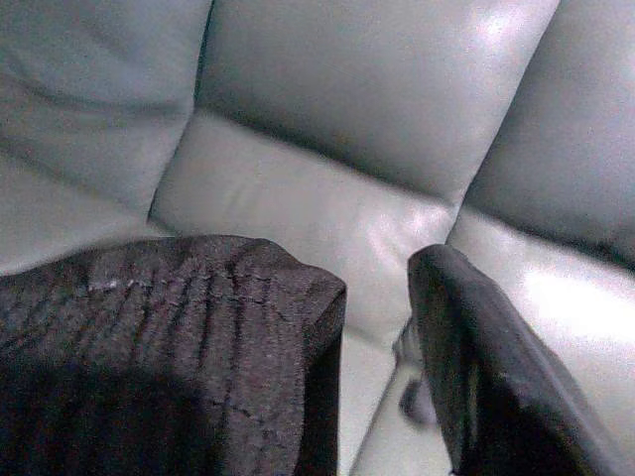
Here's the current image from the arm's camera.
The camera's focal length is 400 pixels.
**Question:** Looking at this photo, is pixel 411,266 or pixel 570,110 farther from where the picture was taken?
**Answer:** pixel 570,110

**Question:** More than 1m between the camera and pixel 367,444? Write 1 for yes and 0 for no.
**Answer:** 0

**Question:** Estimate the distance between the camera and pixel 309,32. Answer in m. Just the number.
**Answer:** 0.559

**Question:** Depth to pixel 375,455, please. Answer in m. Just the number.
**Answer:** 0.490

**Question:** How far does pixel 388,357 lie from the point of view of this shot? Answer in m. Just the number.
**Answer:** 0.587

